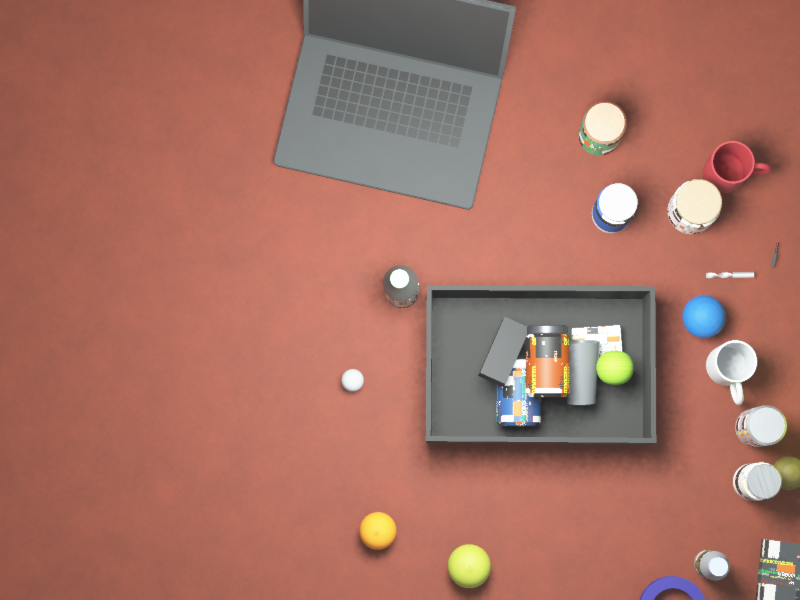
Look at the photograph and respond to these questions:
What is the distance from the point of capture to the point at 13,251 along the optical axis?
3.02 m

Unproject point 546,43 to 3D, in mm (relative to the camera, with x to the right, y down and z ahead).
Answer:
(259, -453, 3036)

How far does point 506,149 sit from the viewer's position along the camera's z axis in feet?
9.90

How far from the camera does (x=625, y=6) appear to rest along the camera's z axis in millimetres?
3040

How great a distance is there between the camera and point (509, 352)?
9.413 ft

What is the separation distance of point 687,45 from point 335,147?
645 mm

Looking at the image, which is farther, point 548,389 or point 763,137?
point 763,137

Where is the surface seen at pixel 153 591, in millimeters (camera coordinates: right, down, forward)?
(-423, 500, 2949)

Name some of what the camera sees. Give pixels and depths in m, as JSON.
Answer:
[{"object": "jar", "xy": [517, 401], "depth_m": 2.890}, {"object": "laptop", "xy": [397, 94], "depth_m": 3.020}]

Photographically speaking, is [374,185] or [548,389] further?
[374,185]

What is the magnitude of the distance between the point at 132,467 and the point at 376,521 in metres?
0.44

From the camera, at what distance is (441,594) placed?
9.628 ft

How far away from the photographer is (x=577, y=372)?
2.88 meters

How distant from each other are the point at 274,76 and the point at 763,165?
2.836 ft

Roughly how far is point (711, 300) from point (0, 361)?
1.23 metres

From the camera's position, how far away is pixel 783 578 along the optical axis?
2890 millimetres

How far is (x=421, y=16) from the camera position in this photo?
2897 millimetres
